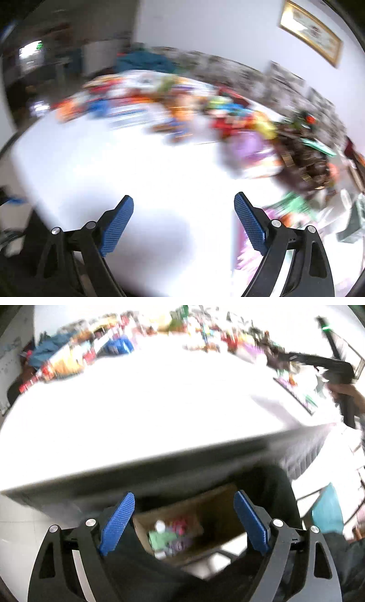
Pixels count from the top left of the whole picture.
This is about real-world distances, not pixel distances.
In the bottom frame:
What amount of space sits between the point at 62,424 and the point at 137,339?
0.261 m

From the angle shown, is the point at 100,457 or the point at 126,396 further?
the point at 126,396

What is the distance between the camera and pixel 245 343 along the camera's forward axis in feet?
1.221

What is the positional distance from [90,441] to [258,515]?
0.579 ft

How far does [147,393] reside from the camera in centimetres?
20.5

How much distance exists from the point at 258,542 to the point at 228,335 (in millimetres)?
561

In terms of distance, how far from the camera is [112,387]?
20.5cm

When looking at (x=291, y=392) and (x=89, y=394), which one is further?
(x=291, y=392)

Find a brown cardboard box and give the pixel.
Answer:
(221,515)

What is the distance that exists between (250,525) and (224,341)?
52.4cm

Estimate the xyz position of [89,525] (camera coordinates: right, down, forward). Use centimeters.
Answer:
(-5.4, 4.1, 6.5)

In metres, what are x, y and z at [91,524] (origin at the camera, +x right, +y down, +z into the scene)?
(-0.053, 0.041, 0.066)

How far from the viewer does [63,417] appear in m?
0.160

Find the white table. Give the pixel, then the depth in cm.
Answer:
(148,402), 19.4 cm

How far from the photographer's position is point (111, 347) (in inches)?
9.46

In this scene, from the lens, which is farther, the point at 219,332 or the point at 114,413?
the point at 219,332

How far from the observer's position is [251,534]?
0.076 m

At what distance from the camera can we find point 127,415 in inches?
6.89

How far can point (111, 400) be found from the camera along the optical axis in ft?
0.615
